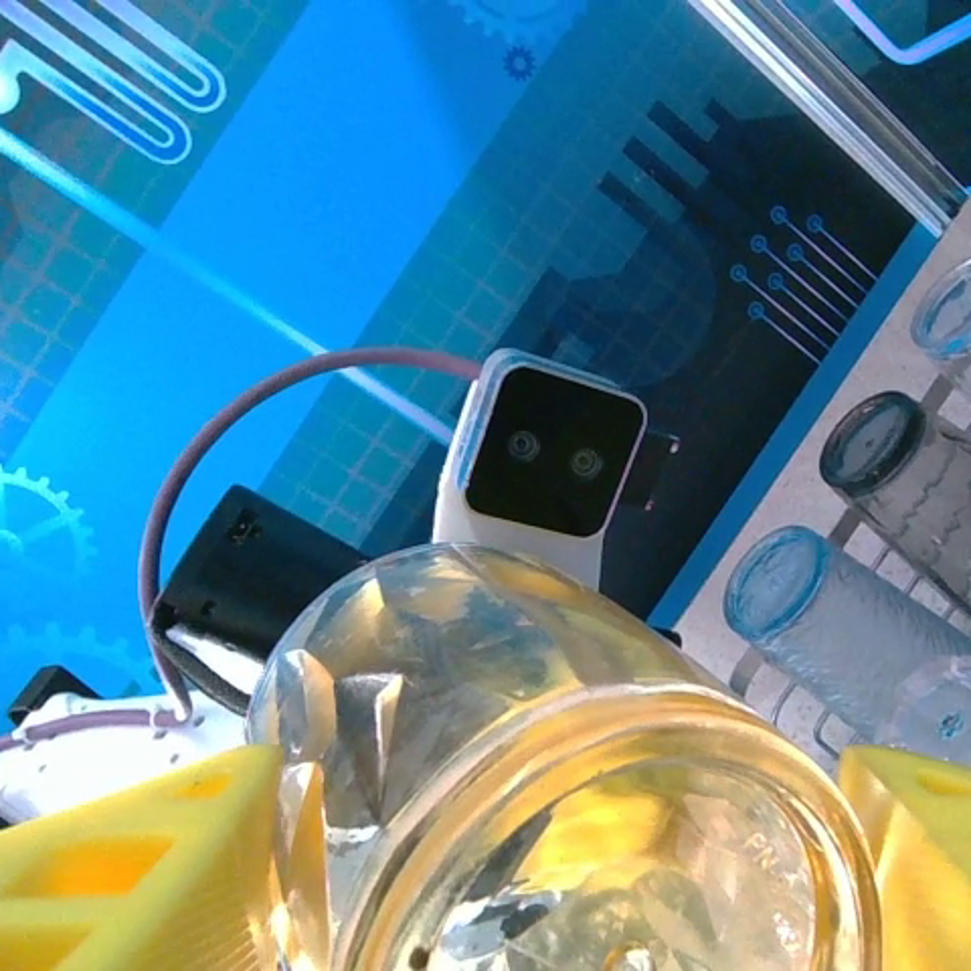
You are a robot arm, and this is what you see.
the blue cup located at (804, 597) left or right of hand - right
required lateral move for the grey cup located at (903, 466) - right
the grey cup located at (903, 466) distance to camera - 38.4 cm
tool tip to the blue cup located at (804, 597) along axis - 25.1 cm
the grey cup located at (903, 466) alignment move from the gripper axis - 16.4 cm right, 8.6 cm down
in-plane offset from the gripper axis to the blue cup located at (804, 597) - 11.4 cm right, 14.0 cm down
